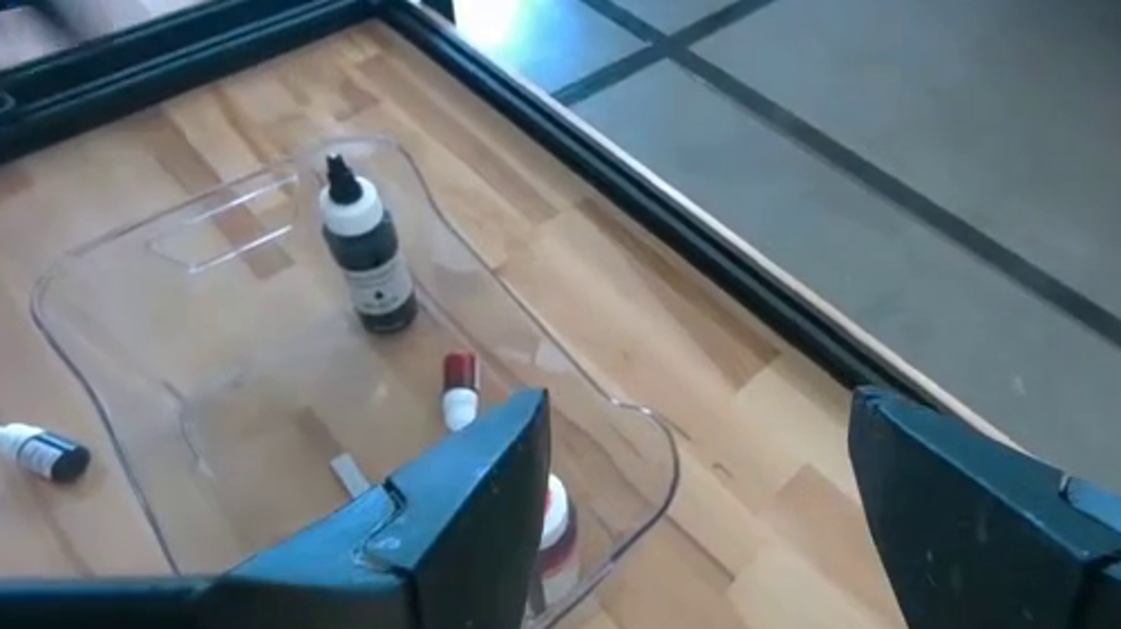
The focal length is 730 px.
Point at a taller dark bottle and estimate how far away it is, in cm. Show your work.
Position in the image: (361, 231)
Edges: (334, 256), (394, 231)
Span in the image = √((394 − 334)² + (256 − 231)²) = 65 px
Actual span ≈ 3.2 cm
Depth = focal length × actual span / span in the image = 730 × 3.2 / 65 = 35.9 cm
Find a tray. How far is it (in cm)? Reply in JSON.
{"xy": [195, 321], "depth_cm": 41.8}
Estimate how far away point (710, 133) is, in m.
1.983
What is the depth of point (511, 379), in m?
0.412
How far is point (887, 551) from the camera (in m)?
0.096
